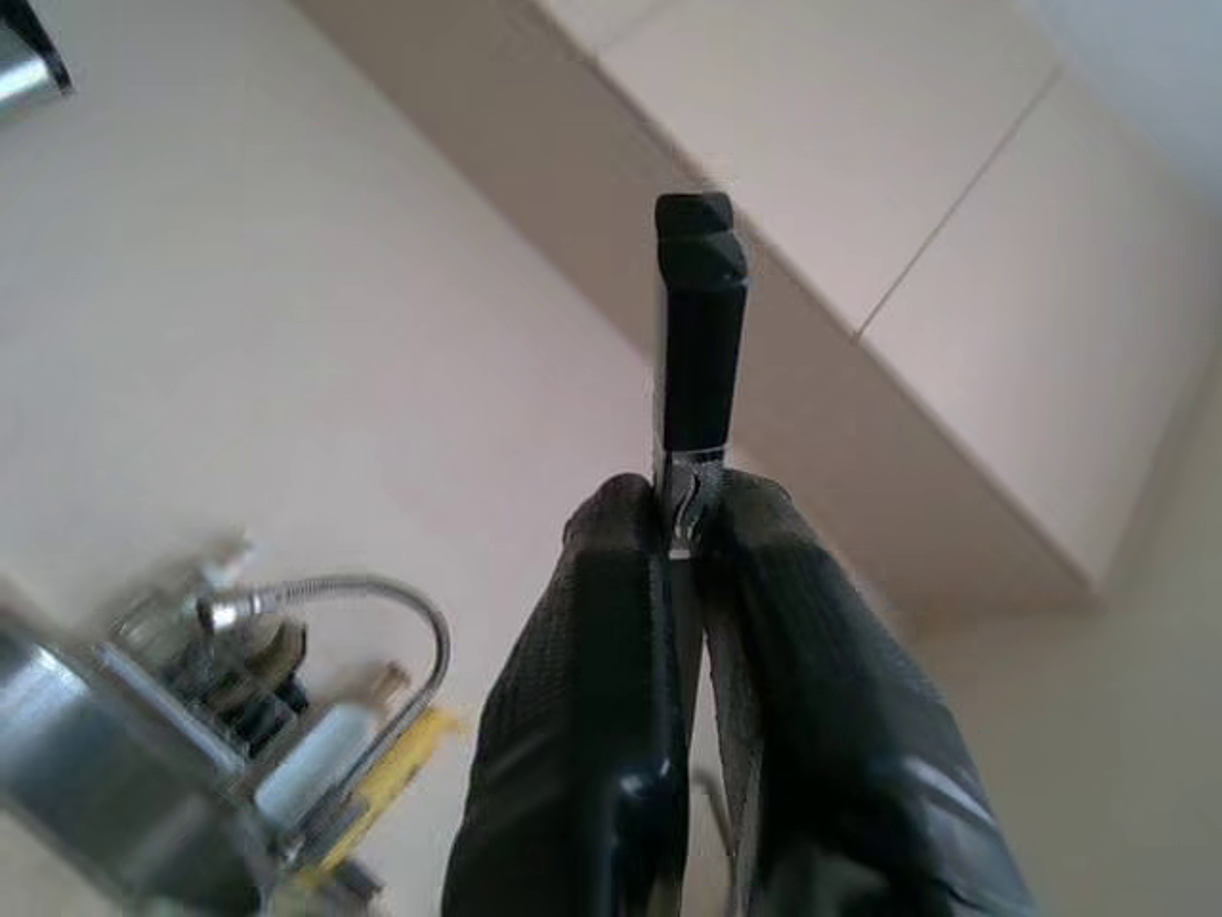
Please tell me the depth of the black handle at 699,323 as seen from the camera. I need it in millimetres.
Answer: ~76 millimetres.
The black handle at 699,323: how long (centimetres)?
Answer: ~2.8 centimetres.
